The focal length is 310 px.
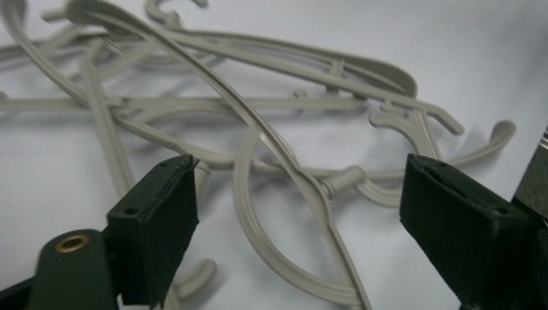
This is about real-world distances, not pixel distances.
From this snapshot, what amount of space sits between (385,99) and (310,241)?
0.128 meters

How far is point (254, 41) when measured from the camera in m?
0.288

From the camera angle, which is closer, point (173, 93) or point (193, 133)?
point (193, 133)

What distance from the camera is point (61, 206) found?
19.6cm

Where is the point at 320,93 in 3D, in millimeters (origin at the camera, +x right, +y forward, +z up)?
(40, 267, 53)

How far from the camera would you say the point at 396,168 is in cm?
22.8

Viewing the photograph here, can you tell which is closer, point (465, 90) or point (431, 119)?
point (431, 119)

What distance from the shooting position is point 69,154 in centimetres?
21.8

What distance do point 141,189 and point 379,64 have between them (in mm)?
240

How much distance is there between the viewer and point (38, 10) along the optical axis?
30.6cm

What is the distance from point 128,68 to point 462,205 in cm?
27.5

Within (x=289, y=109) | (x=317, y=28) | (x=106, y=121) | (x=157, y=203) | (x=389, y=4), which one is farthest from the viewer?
(x=389, y=4)

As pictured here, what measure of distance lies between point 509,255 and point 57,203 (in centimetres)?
23.3

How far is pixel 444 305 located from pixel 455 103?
0.171m

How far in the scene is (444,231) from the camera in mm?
80

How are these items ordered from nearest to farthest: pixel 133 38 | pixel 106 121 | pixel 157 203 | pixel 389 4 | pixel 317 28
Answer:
1. pixel 157 203
2. pixel 106 121
3. pixel 133 38
4. pixel 317 28
5. pixel 389 4

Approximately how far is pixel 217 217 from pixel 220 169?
3.2 centimetres

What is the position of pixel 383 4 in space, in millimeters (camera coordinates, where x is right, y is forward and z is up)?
(125, 349, 171)

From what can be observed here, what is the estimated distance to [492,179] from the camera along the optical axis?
228 millimetres

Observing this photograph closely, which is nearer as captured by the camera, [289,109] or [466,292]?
[466,292]

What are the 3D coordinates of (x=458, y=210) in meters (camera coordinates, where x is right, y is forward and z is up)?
(0.045, 0.075, -0.014)

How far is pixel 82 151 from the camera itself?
0.720ft

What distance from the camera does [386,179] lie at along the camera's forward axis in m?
0.220
